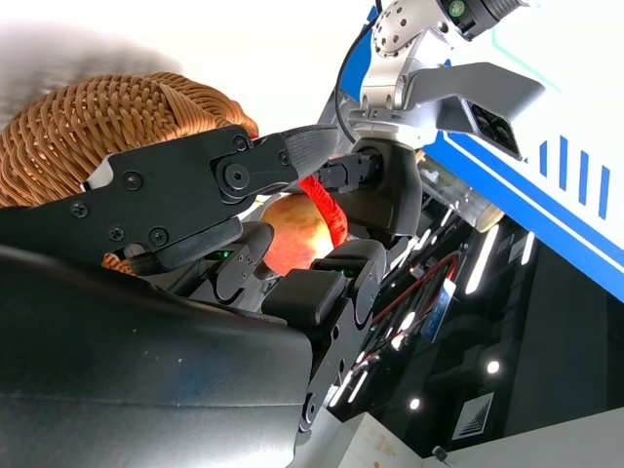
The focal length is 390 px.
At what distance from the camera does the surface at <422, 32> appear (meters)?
I'd estimate 0.317 m.
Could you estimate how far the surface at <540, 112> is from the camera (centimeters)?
24.3 cm or so.
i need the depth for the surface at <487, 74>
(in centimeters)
It's 26.4 cm away.
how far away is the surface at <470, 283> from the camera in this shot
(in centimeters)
Estimated at 492.2 cm.
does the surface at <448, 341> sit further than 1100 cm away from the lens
No
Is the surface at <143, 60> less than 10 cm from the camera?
No
